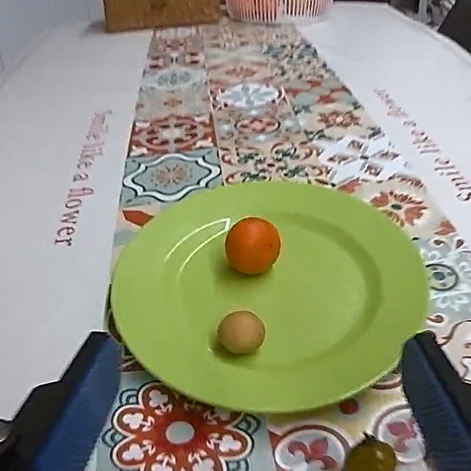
To carry something from the dark fruit @ 370,465 over to the speckled tan round fruit @ 242,330, which direction in the camera image does the arm travel, left or right?

left

Is the dark fruit @ 370,465's center x pixel coordinate greater than the speckled tan round fruit @ 242,330's?

yes

In image coordinates where y increases downward, which object has the bigger y value: the speckled tan round fruit @ 242,330 or the dark fruit @ 370,465?

the dark fruit

If you index the photo as a matrix with rows counted from the top, does the dark fruit @ 370,465 sit in an earlier row than the speckled tan round fruit @ 242,330?

no

